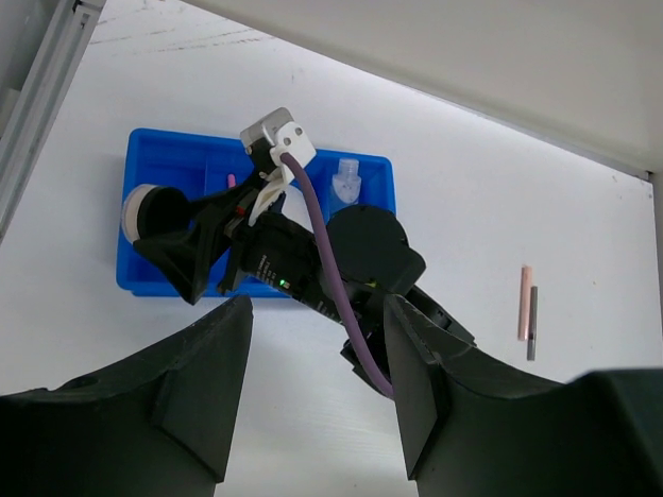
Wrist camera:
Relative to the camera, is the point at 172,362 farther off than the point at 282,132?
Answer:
Nope.
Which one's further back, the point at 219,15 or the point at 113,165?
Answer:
point at 219,15
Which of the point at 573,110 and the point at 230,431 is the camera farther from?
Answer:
point at 573,110
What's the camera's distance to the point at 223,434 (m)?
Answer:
0.112
